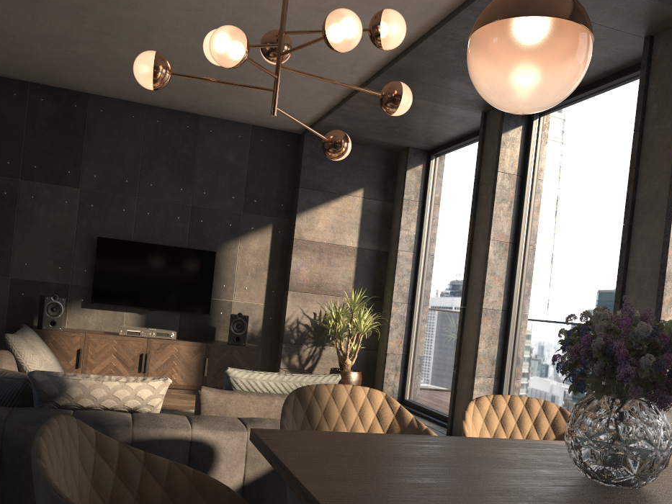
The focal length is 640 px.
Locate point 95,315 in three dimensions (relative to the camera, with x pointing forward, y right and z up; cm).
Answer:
(678, -260, -69)

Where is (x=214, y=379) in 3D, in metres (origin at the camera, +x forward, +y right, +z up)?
(6.65, -1.29, -1.36)

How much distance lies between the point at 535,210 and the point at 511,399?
11.8ft

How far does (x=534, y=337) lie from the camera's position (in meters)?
5.30

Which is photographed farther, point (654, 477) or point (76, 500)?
point (654, 477)

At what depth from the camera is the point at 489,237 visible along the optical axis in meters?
5.63

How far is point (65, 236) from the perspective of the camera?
6733 millimetres

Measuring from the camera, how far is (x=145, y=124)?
7.07m

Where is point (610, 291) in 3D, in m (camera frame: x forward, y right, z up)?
(4.58, 1.96, -0.29)

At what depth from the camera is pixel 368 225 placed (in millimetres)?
7664

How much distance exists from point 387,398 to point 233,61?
183 cm

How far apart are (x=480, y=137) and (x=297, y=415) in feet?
15.2

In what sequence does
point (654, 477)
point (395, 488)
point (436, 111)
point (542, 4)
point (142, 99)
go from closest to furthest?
point (395, 488) < point (542, 4) < point (654, 477) < point (436, 111) < point (142, 99)

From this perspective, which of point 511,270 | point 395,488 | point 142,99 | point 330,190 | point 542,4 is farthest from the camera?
point 330,190

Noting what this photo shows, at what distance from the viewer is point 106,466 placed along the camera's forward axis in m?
1.25

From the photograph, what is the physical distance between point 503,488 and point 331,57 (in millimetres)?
4526

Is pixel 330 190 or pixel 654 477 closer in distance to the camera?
pixel 654 477

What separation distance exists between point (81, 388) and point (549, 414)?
1.73m

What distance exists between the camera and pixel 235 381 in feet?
8.81

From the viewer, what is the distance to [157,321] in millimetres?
6992

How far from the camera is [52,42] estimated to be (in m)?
5.54

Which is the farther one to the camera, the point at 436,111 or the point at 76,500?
the point at 436,111

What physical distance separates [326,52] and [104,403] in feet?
11.8
